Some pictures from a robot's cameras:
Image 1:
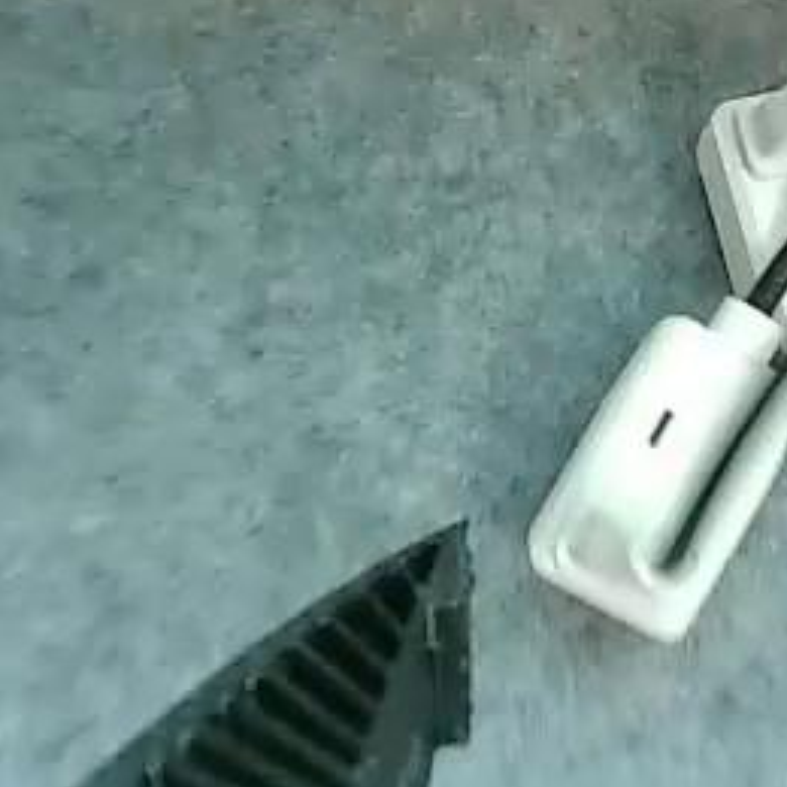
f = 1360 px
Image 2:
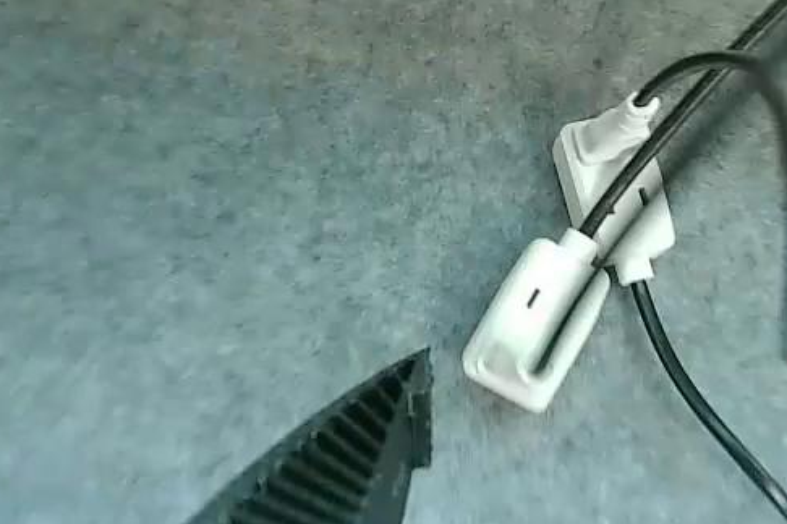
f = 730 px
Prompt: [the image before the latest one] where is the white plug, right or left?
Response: right

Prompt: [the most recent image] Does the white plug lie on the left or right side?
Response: right

